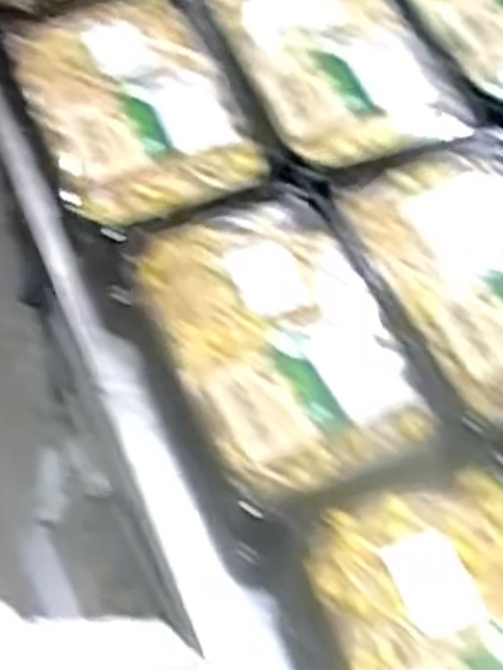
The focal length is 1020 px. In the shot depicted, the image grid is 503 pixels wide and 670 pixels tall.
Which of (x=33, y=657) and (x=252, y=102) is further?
(x=252, y=102)

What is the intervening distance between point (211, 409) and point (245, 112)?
0.21 metres

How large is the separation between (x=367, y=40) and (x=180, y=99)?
13.1 centimetres

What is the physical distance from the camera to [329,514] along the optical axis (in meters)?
0.48

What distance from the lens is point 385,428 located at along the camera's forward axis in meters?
0.51

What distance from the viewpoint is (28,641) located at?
15.57 inches

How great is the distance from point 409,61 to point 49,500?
39.05 inches

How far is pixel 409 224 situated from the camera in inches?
23.35

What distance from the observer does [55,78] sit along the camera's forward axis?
64.7cm

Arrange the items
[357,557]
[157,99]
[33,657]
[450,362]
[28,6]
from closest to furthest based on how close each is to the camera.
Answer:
[33,657]
[357,557]
[450,362]
[157,99]
[28,6]

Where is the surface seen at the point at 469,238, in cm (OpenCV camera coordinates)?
(12.2, -5.3, 58.8)

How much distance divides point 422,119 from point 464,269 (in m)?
0.11

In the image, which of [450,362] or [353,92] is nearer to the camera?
[450,362]

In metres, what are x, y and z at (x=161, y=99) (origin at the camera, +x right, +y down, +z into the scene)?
(-0.055, -0.141, 0.629)

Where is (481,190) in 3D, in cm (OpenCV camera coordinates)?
(13.2, -8.3, 60.9)

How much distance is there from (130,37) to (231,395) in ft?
0.89

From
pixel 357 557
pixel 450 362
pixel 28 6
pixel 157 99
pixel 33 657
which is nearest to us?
pixel 33 657

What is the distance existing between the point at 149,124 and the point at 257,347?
16.8 centimetres

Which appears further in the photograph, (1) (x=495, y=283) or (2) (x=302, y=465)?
(1) (x=495, y=283)

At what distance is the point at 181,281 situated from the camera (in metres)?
0.56

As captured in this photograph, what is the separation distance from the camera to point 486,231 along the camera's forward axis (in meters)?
0.59

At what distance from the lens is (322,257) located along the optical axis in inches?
22.87

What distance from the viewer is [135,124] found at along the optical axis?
613 mm
